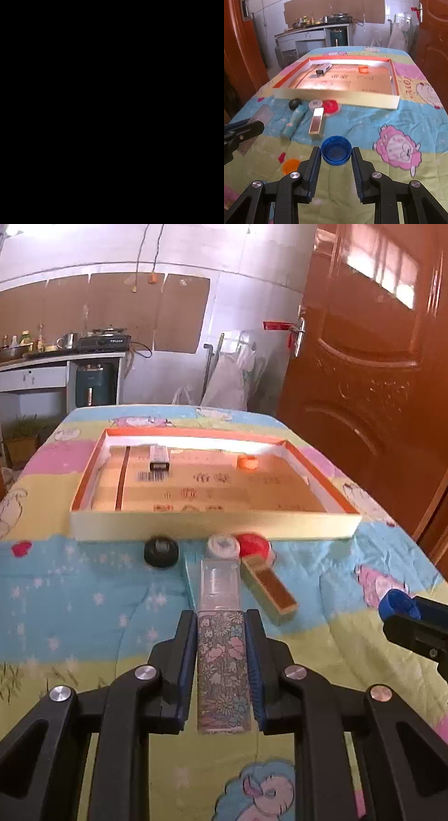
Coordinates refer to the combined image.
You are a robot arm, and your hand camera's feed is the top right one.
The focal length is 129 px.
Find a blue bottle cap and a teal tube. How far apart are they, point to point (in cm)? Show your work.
Blue bottle cap: pixel (336, 151), depth ≈ 12.8 cm
Teal tube: pixel (295, 121), depth ≈ 23.3 cm
Difference across the image ≈ 8.2 cm
Depth difference = 23.3 − 12.8 = 10.5 cm
Total distance = √(difference across the image² + depth difference²) = √(8.2² + 10.5²) = 13.3 cm
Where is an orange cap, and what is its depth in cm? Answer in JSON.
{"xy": [290, 167], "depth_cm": 16.8}
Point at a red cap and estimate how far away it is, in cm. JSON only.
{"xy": [330, 106], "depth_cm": 24.9}
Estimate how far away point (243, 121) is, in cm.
15.0
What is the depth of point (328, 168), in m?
0.168
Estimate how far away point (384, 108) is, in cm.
24.4
